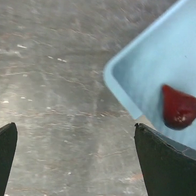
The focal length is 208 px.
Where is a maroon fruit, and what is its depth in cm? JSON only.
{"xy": [179, 108], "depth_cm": 26.1}
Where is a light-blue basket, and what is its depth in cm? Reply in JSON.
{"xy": [157, 54], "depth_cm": 29.2}
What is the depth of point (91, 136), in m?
0.306
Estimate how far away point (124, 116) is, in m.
0.303
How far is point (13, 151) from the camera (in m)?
0.141
